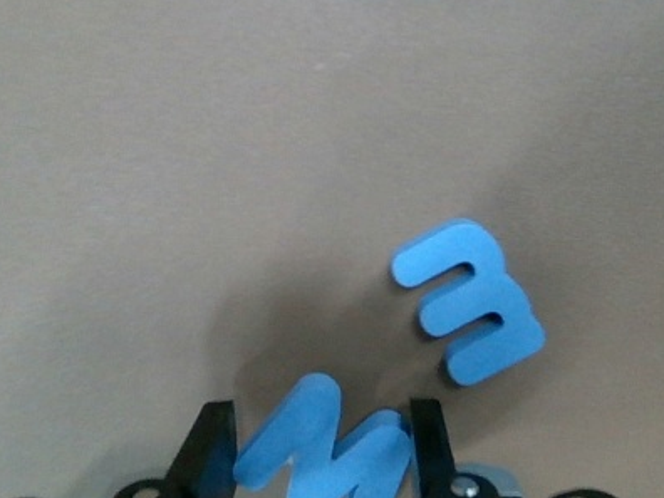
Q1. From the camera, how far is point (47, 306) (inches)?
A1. The camera is 6.4 in from point (47, 306).

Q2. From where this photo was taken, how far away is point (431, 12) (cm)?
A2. Point (431, 12) sits about 14.2 cm away.

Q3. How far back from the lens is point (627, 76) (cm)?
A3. It's 14.3 cm away.

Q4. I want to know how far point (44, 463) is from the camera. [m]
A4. Point (44, 463) sits about 0.174 m away.

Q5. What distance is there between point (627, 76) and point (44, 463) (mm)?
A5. approx 173 mm

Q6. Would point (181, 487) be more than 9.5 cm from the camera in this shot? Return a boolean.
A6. true

